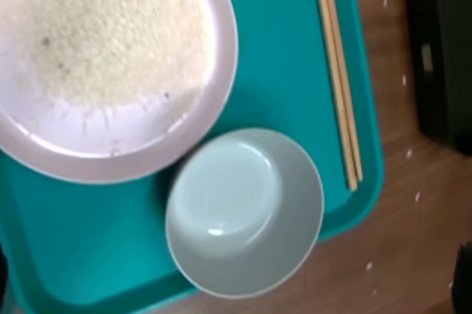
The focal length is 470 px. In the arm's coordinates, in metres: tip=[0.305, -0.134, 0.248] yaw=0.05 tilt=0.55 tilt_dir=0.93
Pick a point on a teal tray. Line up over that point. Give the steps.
Teal tray: pixel (93, 272)
Spot straight below the gripper: (97, 125)
Offset right in the picture ≈ -0.003 m
Offset up in the picture ≈ -0.107 m
Picture right, in the arm's axes = (cos(yaw), sin(yaw)) = (cos(0.05), sin(0.05)) = (0.999, 0.050)
Picture up, in the arm's axes = (-sin(yaw), cos(yaw)) = (-0.050, 0.999)
Move = offset right * picture right + offset up * picture up = -0.003 * (0.999, 0.050) + (-0.107) * (-0.050, 0.999) = (0.002, -0.107) m
Goal = tip + move = (0.305, -0.134) + (0.002, -0.107) = (0.307, -0.241) m
Length of the move = sqrt(0.002^2 + (-0.107)^2) = 0.107 m
Lined up already (within 0.02 m)? 0.107 >= 0.02, so no
